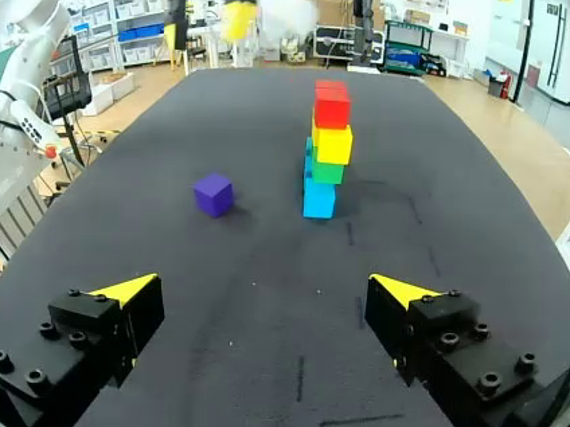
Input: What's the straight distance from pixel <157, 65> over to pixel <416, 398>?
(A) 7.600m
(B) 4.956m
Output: (B)
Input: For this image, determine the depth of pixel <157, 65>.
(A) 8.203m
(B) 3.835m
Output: (B)
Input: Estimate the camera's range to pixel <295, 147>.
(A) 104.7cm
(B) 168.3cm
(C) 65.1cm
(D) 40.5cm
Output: (D)
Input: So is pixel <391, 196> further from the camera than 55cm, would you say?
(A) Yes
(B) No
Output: (B)
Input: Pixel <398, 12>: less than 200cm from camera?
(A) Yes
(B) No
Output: (B)
